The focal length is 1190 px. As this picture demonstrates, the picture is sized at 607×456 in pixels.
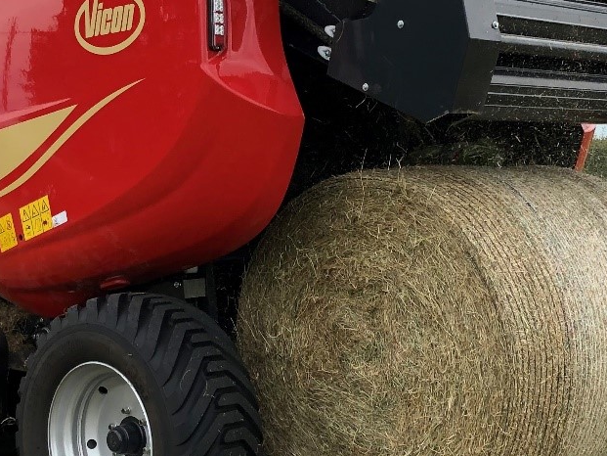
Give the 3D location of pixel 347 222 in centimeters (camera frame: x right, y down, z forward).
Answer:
(13, -2, 349)

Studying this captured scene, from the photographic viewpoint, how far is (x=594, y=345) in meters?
3.42

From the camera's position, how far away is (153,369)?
326 centimetres

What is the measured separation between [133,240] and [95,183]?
0.20 metres

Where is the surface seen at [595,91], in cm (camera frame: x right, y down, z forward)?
(89, -42, 371)

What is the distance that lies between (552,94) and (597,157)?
164 cm

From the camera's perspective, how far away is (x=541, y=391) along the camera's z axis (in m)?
3.25

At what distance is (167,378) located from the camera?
3.25 meters

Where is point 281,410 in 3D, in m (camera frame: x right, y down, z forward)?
(-0.07, 0.55, 3.62)

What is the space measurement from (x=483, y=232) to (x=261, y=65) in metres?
0.77

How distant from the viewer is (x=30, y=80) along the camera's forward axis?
3533mm

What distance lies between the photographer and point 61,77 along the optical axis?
3447 millimetres

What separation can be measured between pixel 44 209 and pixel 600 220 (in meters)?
1.71

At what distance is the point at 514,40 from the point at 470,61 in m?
0.20

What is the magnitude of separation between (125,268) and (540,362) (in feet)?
3.99

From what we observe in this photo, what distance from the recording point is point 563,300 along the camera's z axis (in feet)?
11.0

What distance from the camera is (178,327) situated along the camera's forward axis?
3297 millimetres

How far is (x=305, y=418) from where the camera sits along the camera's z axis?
3562mm
